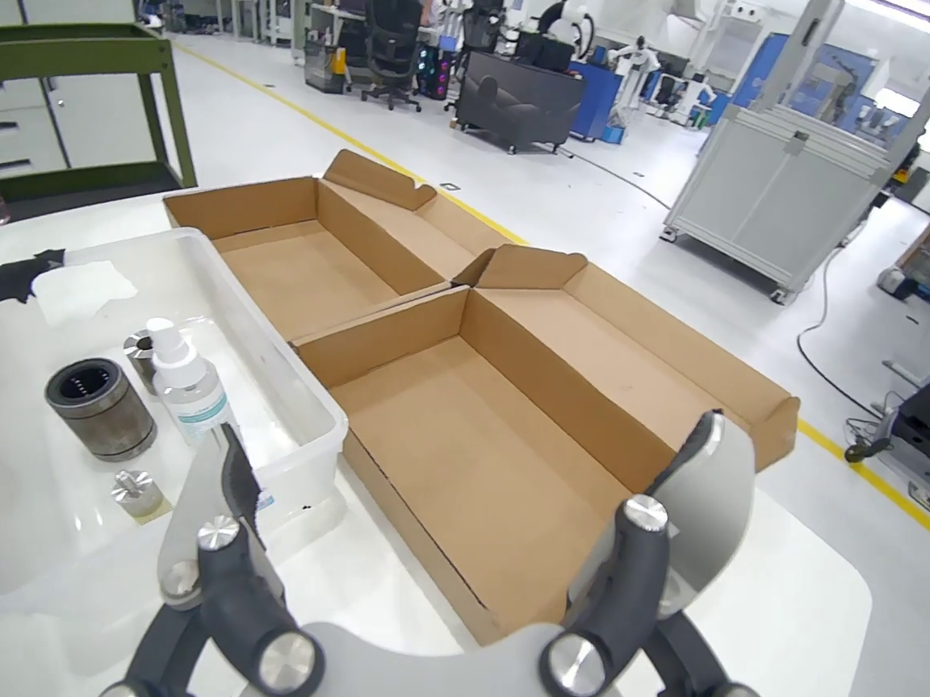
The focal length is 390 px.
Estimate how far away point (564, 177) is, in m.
3.107
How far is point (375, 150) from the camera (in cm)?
267.1
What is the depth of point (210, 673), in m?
0.232
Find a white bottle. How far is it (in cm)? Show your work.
Location: (188, 383)
Edges: (155, 389), (212, 363)
Size in the image = sqrt((212 - 155)^2 + (389 - 363)^2) = 63 px
Actual size ≈ 4.0 cm
Distance from the camera = focal length * actual size / size in the image = 390 * 4.0 / 63 = 24.8 cm
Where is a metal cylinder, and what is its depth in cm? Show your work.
Location: (116, 433)
Edges: (70, 365), (132, 457)
Size in the image = sqrt((132 - 70)^2 + (457 - 365)^2) = 111 px
Actual size ≈ 8.4 cm
Distance from the camera = focal length * actual size / size in the image = 390 * 8.4 / 111 = 29.5 cm
